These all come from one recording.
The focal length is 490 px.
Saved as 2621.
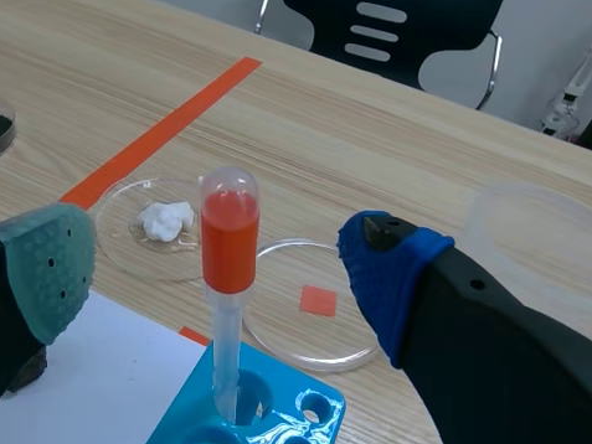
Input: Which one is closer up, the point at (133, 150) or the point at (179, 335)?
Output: the point at (179, 335)
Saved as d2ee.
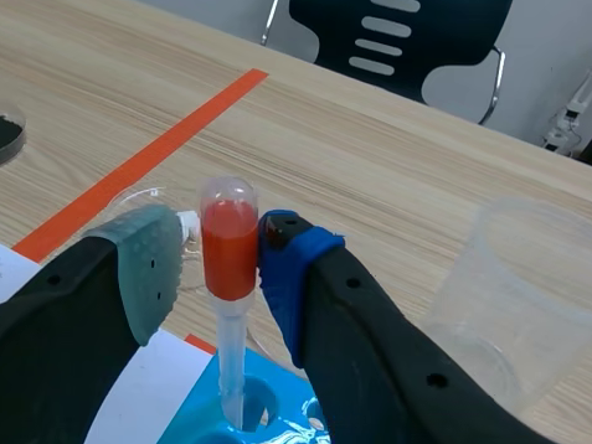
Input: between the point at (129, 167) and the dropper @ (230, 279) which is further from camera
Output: the point at (129, 167)
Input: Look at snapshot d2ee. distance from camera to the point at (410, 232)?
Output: roughly 36.7 cm
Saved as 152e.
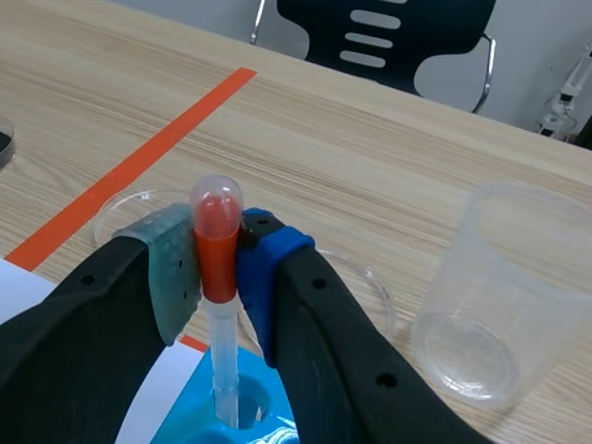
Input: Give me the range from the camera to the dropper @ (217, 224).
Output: roughly 10.1 cm
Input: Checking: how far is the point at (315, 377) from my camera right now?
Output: roughly 7.6 cm
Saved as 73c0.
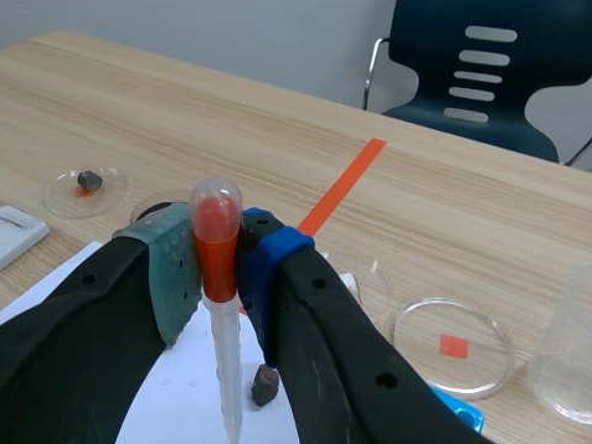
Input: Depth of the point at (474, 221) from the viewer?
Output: roughly 52.0 cm
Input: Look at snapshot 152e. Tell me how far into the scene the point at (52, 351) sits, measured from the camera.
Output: roughly 6.7 cm
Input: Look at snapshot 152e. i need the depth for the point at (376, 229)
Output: roughly 35.4 cm
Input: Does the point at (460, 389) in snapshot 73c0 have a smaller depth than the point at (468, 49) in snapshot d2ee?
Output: yes
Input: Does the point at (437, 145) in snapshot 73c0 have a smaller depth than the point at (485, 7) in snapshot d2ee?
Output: yes
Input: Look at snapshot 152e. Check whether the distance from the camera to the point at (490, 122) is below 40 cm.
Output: no
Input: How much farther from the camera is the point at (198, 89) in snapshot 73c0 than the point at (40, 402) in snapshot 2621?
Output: 50.4 cm
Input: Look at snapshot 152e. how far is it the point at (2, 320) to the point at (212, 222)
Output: roughly 20.1 cm
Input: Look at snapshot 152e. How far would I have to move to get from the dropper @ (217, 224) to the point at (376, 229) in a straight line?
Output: roughly 26.4 cm
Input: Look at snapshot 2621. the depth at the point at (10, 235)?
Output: roughly 9.7 cm
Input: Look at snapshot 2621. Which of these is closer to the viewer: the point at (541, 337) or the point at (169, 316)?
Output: the point at (541, 337)
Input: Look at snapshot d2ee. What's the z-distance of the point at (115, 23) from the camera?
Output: roughly 52.1 cm
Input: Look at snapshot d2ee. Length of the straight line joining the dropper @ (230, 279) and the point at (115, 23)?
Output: roughly 50.6 cm
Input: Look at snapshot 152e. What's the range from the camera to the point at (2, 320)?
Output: roughly 24.0 cm
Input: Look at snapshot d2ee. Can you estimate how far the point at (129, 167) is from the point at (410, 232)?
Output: roughly 21.2 cm
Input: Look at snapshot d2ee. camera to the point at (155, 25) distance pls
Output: roughly 53.9 cm
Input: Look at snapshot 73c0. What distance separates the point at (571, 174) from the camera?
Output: roughly 59.4 cm
